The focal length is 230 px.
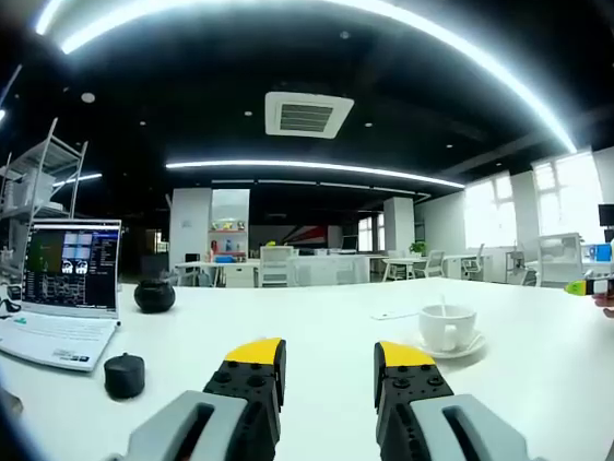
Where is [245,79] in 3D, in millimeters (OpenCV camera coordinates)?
(-657, -1544, 1935)

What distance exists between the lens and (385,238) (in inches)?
226.97

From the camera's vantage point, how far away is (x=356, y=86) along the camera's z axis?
207.6 cm

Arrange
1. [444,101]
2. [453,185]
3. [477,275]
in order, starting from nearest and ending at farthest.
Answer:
[444,101], [477,275], [453,185]

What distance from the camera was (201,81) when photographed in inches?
73.09

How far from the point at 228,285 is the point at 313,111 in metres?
2.429

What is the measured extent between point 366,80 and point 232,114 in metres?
1.636

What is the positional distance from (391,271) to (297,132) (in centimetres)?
324.9

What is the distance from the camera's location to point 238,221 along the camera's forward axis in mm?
4070

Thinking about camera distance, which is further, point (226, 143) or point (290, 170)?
point (290, 170)

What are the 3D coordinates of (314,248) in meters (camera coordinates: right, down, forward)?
(0.166, 0.422, 5.384)

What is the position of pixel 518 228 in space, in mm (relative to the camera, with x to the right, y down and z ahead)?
(4347, -77, 3278)

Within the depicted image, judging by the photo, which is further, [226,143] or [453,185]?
[453,185]

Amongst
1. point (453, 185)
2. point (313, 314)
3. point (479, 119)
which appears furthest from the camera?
point (453, 185)

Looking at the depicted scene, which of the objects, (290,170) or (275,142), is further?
(290,170)

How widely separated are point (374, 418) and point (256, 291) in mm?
863

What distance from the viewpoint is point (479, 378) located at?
193 millimetres

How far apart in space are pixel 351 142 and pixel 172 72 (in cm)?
269.1

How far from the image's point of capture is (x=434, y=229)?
230.28 inches

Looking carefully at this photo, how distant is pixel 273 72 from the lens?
73.84 inches

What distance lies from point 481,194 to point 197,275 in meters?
6.558

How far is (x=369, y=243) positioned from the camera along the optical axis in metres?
5.578

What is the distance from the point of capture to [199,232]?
5.005 metres
